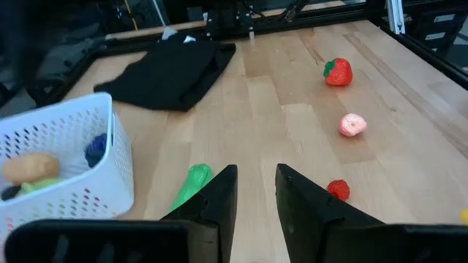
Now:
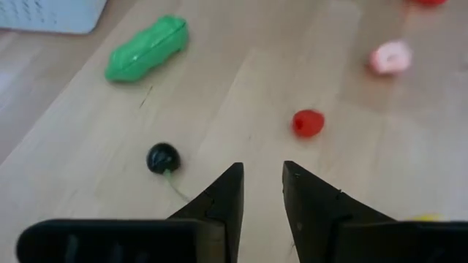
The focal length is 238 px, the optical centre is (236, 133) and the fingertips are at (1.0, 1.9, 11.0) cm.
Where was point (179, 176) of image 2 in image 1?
out of view
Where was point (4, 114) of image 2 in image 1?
out of view
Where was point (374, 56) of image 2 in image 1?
[343, 127]
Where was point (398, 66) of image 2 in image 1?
[361, 126]
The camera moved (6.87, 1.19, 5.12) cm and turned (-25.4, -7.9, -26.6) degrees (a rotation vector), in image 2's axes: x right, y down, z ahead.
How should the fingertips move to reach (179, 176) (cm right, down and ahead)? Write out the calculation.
Match in image 1: out of view, so can't triangulate
Estimated depth ~ 18.5 cm
Right of the camera = (x - centre x) * depth / focal length = (179 - 236) * 18.5 / 238 = -4.4 cm
Down from the camera = (y - centre y) * depth / focal length = (176 - 133) * 18.5 / 238 = 3.3 cm
Offset = (right, down, depth) - fingertips = (-4.4, 3.3, 18.5) - (1.0, 1.9, 11.0) = (-5.4, 1.4, 7.5) cm
Between the fingers? no
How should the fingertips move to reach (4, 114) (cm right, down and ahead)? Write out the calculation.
Match in image 1: out of view, so can't triangulate
Estimated depth ~ 19.7 cm
Right of the camera ~ -19.4 cm
Down from the camera ~ -1.6 cm
Offset = (right, down, depth) - fingertips = (-19.4, -1.6, 19.7) - (1.0, 1.9, 11.0) = (-20.4, -3.5, 8.7) cm
Between the fingers? no
